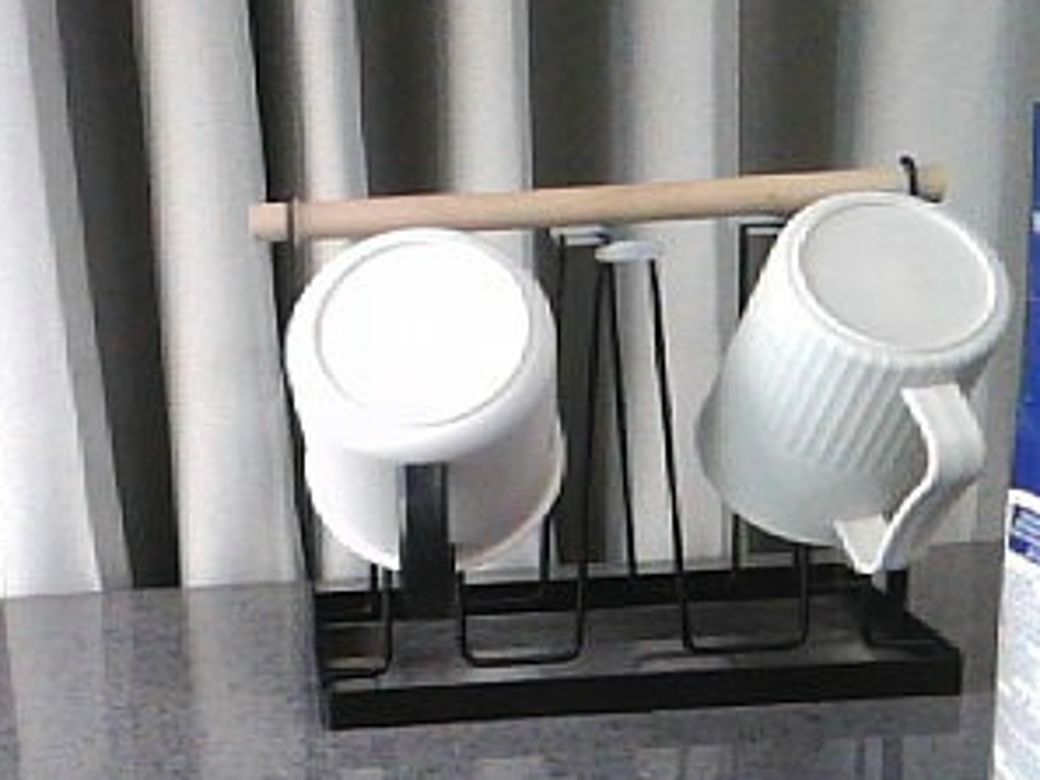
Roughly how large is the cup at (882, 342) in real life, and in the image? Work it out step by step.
Actual size ≈ 11.7 cm
Endpoints: (798, 540), (938, 212)
Size in pixels = √((938 - 798)² + (540 - 212)²) = 357 px
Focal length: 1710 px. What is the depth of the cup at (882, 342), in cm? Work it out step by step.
Depth = focal length · actual size / size in pixels = 1710 · 11.7 / 357 = 56.0 cm
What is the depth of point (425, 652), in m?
0.642
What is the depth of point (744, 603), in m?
0.691
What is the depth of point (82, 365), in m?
0.761
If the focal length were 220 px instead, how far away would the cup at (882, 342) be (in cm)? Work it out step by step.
Depth = focal length · actual size / size in pixels = 220 · 11.7 / 357 = 7.2 cm
